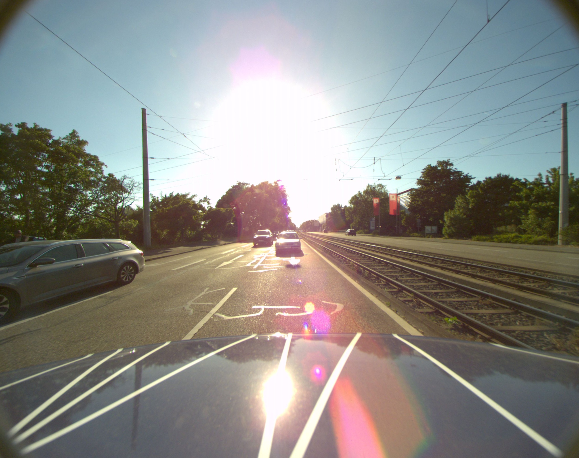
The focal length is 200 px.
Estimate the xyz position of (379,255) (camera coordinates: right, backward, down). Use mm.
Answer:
(5852, -13366, 1553)

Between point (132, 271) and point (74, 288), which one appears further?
point (132, 271)

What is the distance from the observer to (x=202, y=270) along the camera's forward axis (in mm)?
8902

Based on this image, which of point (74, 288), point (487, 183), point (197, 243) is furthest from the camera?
point (487, 183)

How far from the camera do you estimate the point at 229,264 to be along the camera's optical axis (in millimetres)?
10369

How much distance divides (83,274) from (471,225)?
35970 millimetres

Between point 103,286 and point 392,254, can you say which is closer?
point 103,286

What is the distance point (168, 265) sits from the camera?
10603 millimetres

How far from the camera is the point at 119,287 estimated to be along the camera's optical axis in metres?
6.08

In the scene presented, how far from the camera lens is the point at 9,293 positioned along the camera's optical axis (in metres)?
3.73

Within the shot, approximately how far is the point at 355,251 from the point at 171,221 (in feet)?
60.7

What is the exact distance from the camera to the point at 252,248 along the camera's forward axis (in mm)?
18982

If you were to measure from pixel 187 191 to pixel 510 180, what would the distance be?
5657cm

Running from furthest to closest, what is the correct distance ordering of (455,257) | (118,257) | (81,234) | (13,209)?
(81,234), (13,209), (455,257), (118,257)

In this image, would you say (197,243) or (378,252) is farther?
(197,243)

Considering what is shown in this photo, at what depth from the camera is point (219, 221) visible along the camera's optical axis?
103 feet

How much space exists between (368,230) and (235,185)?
137 feet

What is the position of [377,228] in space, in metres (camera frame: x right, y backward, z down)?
(26.03, -60.74, -0.81)

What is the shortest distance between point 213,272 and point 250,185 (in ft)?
193

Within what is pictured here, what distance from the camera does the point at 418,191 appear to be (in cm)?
4045

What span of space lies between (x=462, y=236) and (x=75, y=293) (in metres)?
35.1

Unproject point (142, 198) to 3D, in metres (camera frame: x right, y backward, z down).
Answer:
(-10.57, -14.48, -2.33)

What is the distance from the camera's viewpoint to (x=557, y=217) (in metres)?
19.6
